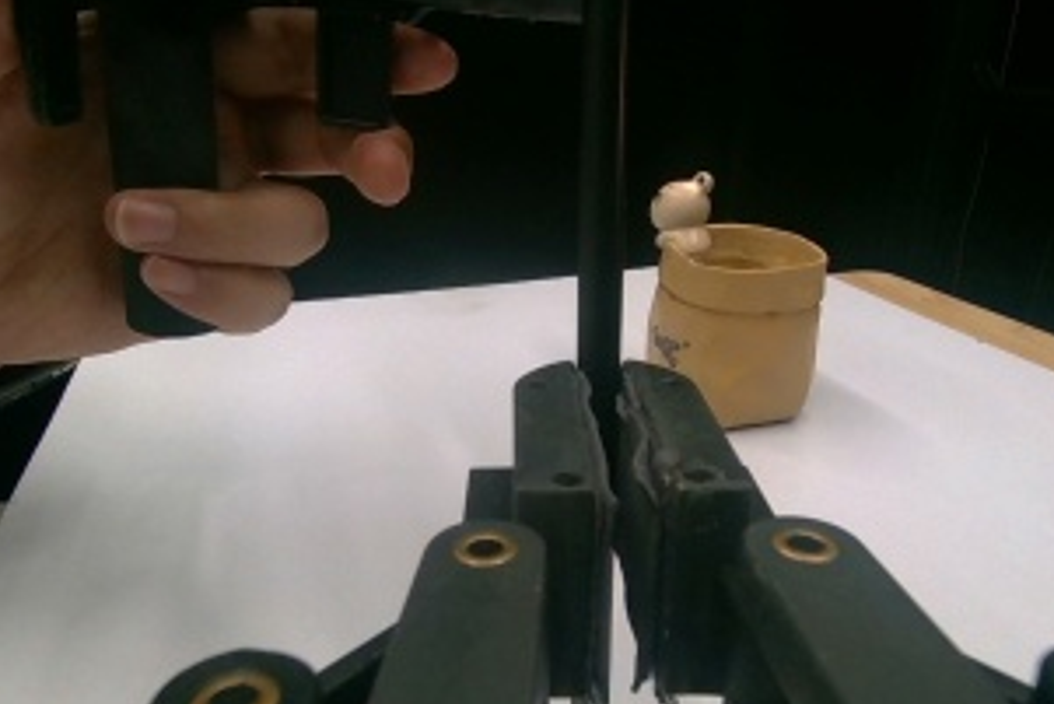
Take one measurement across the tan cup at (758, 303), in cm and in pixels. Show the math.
True size: about 7.3 cm
Endpoints: (651, 298), (819, 306)
Size in the image = sqrt((819 - 651)^2 + (306 - 298)^2) = 168 px
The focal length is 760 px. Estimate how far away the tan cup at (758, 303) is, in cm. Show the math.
Distance = focal length * true size / size in the image = 760 * 7.3 / 168 = 33.0 cm
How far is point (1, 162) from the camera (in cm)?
17.9
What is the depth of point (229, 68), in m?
0.201
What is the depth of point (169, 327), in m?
0.213
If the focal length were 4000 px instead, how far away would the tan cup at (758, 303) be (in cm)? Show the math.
Distance = focal length * true size / size in the image = 4000 * 7.3 / 168 = 173.8 cm
